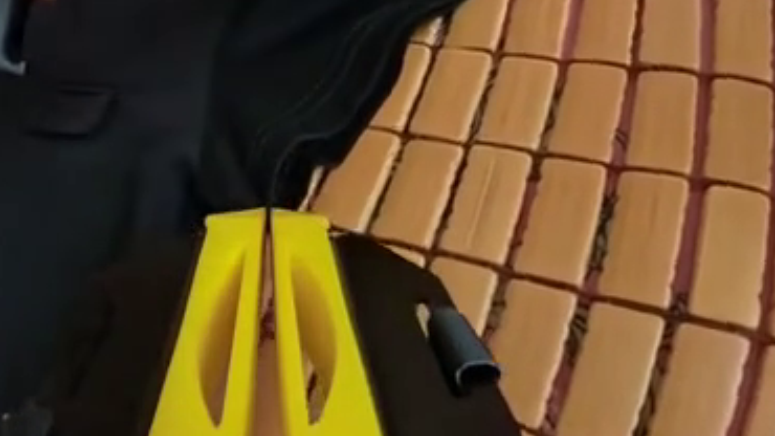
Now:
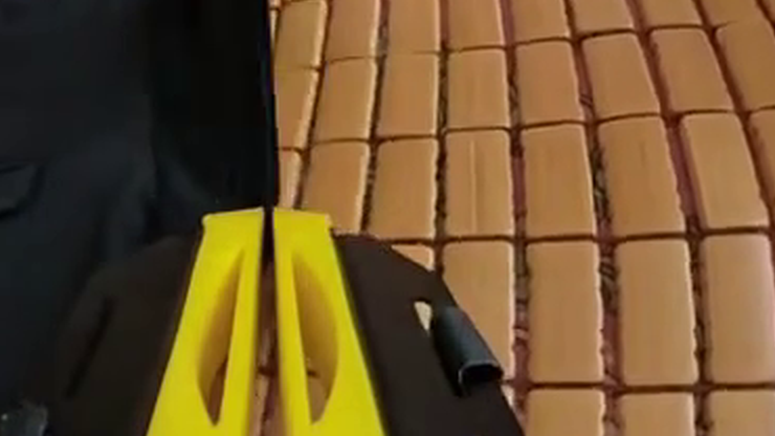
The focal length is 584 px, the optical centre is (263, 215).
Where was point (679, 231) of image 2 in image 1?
[661, 308]
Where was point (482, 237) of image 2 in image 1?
[471, 260]
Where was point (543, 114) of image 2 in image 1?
[571, 145]
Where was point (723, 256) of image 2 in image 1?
[697, 343]
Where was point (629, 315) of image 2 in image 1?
[582, 376]
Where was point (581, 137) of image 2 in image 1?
[600, 180]
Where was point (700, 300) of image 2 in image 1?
[657, 384]
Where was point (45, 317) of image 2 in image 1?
[95, 236]
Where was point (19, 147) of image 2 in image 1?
[104, 70]
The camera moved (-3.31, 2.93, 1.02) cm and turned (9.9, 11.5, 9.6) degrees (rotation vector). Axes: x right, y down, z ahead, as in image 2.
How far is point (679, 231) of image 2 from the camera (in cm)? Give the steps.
Match in image 1: (661, 308)
Lens distortion: too large to triangulate
Depth ≈ 14.2 cm
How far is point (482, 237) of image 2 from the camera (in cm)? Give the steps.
Match in image 1: (471, 260)
Lens distortion: too large to triangulate
Depth ≈ 17.0 cm
